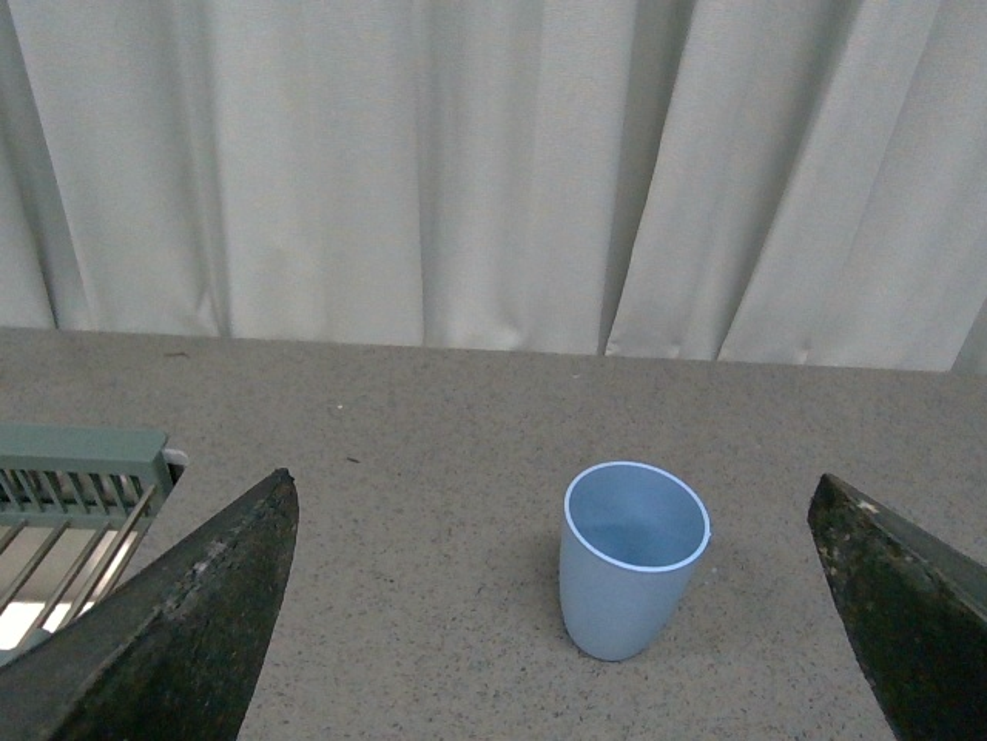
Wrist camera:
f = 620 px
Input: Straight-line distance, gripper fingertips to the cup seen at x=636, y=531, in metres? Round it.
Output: around 0.30 m
